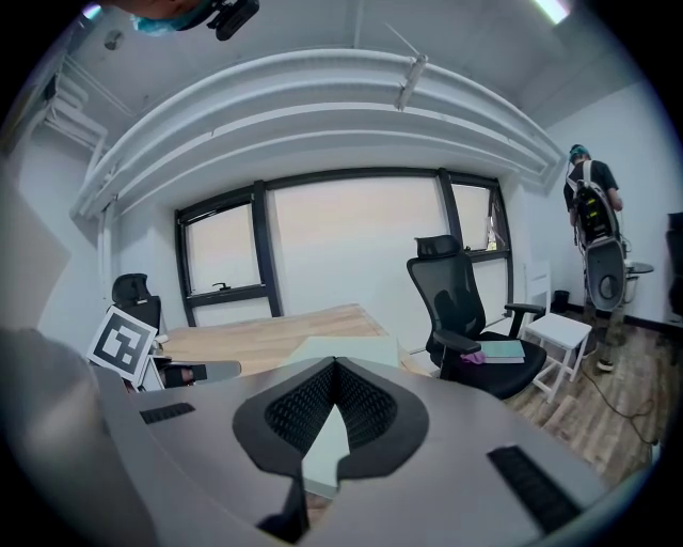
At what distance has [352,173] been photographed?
1.131 metres

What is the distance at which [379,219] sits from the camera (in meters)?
1.203

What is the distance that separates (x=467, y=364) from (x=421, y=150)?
4.357ft

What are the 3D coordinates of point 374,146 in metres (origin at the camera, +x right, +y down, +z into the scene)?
(0.226, -0.842, 0.886)

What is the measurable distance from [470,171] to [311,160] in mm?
1443

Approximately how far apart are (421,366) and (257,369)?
401mm

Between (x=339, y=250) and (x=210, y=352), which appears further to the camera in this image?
(x=339, y=250)

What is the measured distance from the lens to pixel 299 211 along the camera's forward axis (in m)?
1.163

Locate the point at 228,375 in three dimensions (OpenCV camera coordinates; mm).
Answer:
(-133, 120, 155)

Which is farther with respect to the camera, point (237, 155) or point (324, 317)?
point (237, 155)

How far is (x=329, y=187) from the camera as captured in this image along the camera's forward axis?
1.164 meters

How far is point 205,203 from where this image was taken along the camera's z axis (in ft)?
3.434

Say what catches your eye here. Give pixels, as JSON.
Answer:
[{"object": "board", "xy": [326, 448]}, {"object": "backpack", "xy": [589, 204]}]

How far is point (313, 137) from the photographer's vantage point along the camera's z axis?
2.814 feet

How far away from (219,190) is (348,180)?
1.022m

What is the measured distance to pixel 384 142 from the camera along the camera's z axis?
0.885 m

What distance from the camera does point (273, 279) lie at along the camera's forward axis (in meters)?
1.109

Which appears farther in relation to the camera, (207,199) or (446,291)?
(207,199)
